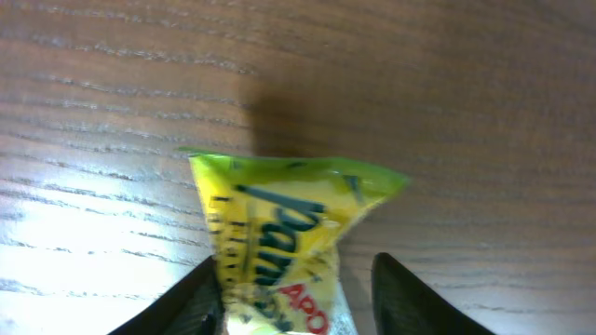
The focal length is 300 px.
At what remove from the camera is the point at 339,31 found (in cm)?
10.0

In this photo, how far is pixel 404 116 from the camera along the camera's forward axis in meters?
0.109

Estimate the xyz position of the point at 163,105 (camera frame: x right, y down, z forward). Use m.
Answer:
(-0.043, -0.020, 0.098)

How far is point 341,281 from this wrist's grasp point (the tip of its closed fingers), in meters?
0.034

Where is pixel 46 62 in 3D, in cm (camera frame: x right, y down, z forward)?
(-7.6, -3.2, 9.2)

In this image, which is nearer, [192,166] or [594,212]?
[192,166]

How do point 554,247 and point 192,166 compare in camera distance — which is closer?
point 192,166

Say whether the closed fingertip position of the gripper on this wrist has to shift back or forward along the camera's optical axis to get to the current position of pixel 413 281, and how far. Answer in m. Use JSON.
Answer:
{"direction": "back", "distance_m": 0.022}

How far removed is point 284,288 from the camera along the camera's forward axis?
8.1cm

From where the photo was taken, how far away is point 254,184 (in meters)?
0.079

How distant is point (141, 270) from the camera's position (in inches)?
4.33

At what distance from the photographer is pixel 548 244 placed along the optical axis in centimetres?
12.9

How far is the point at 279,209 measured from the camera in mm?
79

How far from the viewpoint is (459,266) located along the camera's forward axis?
0.414 feet

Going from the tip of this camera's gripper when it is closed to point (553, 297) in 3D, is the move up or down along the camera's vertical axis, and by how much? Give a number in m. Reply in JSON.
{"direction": "down", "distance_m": 0.025}

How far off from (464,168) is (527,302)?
0.075 m

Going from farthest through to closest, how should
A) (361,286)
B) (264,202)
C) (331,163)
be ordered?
(361,286), (331,163), (264,202)

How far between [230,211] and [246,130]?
1.34 inches

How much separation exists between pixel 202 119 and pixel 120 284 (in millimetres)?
68

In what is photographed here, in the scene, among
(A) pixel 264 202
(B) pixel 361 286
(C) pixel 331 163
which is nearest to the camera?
(A) pixel 264 202

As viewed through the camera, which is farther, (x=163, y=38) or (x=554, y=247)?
(x=554, y=247)

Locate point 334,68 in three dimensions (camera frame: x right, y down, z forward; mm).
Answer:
(13, -33, 103)

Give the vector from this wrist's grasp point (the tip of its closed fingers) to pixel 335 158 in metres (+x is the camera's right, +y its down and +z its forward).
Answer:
(0.015, -0.037, 0.013)

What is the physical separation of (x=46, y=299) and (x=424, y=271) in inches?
5.68

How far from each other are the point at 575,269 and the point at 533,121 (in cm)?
7.4

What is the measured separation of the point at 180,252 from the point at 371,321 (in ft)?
0.273

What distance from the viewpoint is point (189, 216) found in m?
0.108
